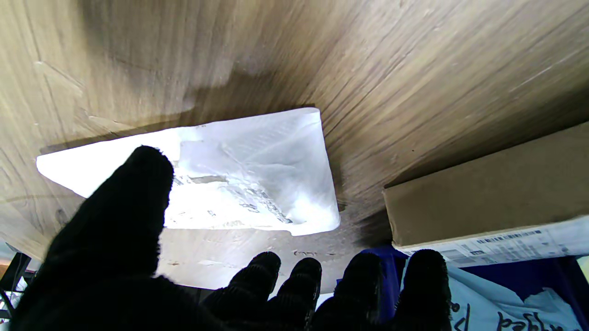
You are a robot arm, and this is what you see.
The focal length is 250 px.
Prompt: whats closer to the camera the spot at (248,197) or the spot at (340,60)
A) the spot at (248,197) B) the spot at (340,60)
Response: B)

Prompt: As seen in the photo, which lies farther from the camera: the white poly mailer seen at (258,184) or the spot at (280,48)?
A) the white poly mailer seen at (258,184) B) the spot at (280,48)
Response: A)

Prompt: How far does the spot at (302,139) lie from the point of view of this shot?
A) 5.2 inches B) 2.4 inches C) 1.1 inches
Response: A)

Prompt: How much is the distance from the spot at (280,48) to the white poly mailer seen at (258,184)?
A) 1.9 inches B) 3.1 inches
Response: B)

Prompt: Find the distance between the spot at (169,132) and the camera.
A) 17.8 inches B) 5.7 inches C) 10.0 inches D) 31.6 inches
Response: B)

